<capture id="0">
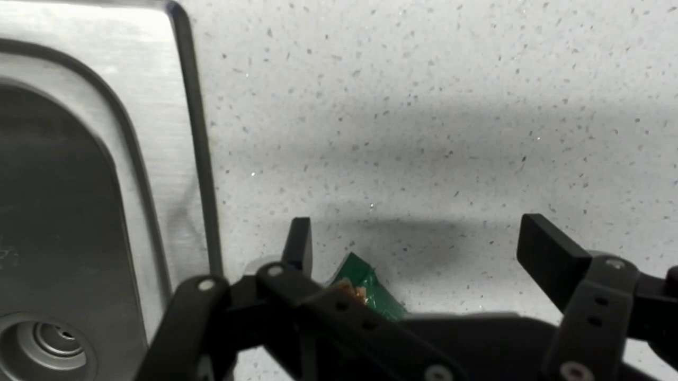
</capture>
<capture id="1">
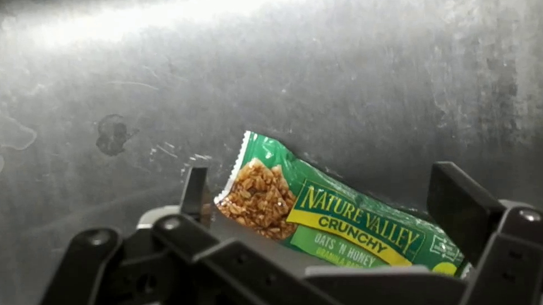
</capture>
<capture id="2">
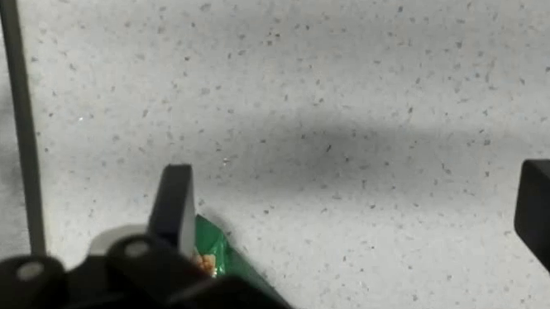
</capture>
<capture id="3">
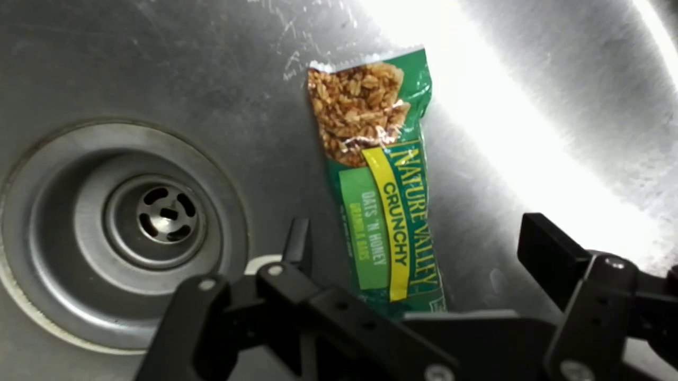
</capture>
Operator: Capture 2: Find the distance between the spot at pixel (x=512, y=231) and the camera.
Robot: 310 mm.
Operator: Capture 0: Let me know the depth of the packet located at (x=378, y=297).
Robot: 217 mm.
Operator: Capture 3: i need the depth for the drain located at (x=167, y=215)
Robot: 235 mm.
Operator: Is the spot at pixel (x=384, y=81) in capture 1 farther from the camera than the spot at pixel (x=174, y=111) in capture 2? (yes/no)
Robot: No.
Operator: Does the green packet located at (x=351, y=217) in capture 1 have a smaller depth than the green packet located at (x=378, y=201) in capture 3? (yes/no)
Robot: No.
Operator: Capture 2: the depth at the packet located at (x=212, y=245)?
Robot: 280 mm.
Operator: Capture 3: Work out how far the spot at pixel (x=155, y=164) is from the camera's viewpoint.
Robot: 198 mm.
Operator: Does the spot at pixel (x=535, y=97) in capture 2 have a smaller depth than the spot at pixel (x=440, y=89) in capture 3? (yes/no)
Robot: No.
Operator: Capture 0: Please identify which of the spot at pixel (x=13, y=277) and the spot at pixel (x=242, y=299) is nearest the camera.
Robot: The spot at pixel (x=242, y=299).
